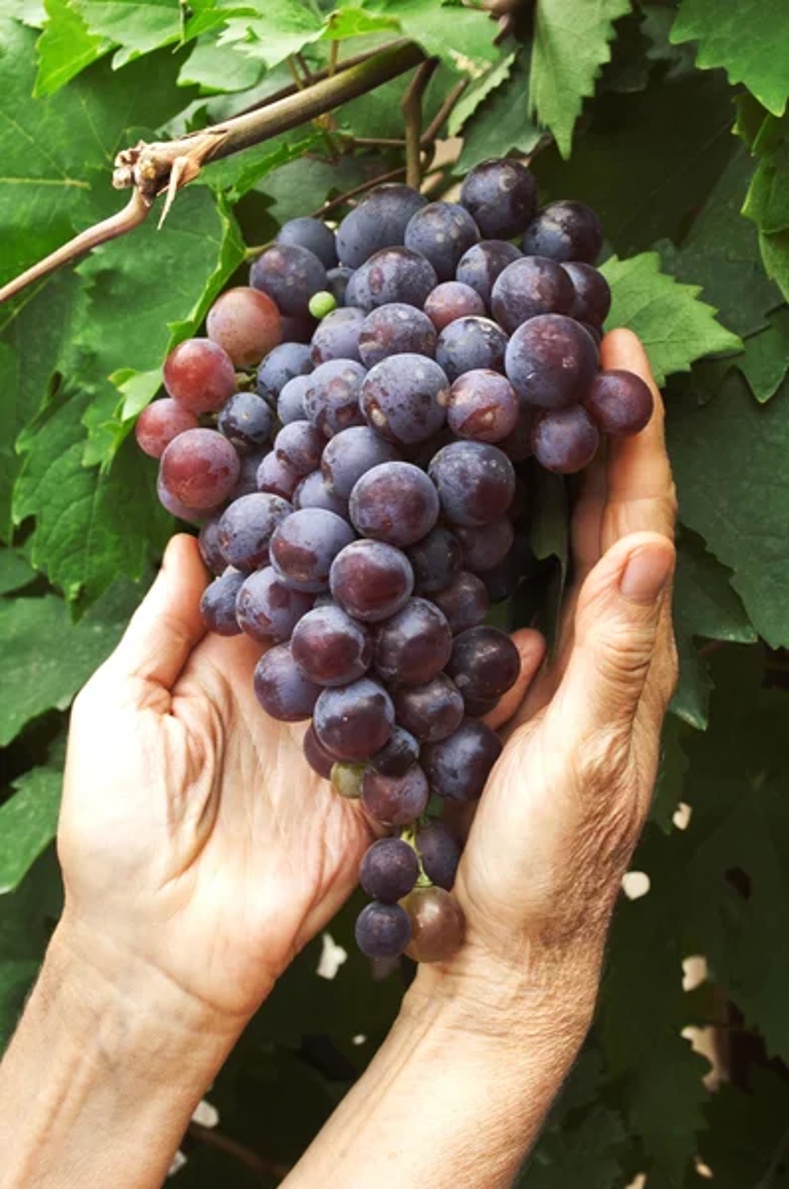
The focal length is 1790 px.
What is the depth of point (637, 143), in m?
0.563
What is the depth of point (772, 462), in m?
0.511
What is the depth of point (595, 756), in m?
0.467
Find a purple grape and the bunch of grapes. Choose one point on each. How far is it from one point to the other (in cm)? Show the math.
Purple grape: pixel (552, 361), depth ≈ 43.9 cm
Bunch of grapes: pixel (393, 488), depth ≈ 43.3 cm
Gap across the image ≈ 5.0 cm
Depth gap = 43.9 - 43.3 = 0.6 cm
Total distance = √(gap across the image² + depth gap²) = √(5.0² + 0.6²) = 5.0 cm
